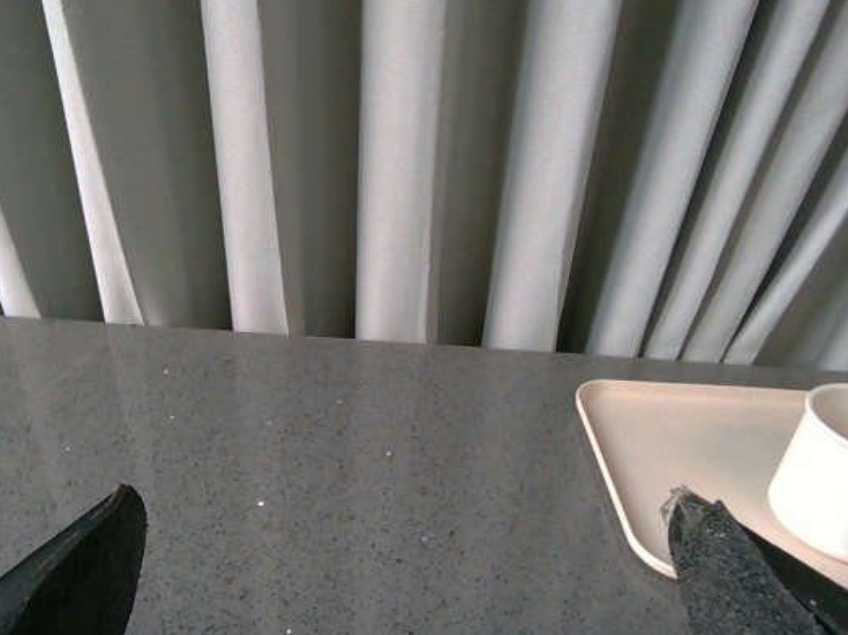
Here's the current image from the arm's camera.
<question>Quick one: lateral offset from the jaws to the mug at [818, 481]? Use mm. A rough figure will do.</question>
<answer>284 mm right</answer>
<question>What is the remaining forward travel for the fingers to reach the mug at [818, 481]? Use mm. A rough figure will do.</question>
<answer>230 mm</answer>
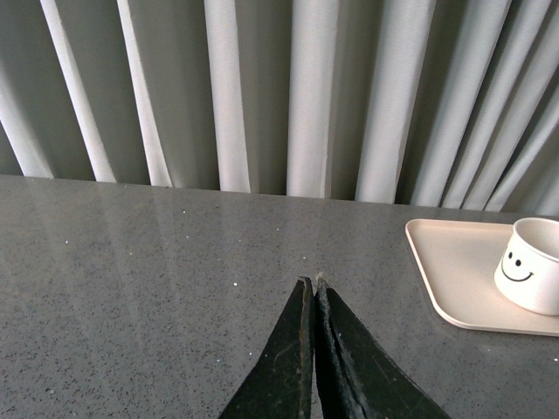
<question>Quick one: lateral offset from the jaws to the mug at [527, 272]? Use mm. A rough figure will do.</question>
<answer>280 mm right</answer>
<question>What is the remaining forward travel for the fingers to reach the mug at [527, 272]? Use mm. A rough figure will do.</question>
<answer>236 mm</answer>
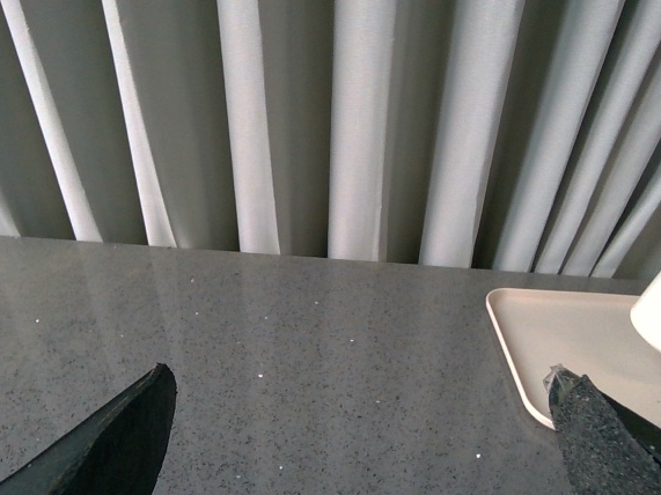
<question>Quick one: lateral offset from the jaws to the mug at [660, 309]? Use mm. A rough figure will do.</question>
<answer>289 mm right</answer>
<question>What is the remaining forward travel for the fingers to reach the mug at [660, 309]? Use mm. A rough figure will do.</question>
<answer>254 mm</answer>
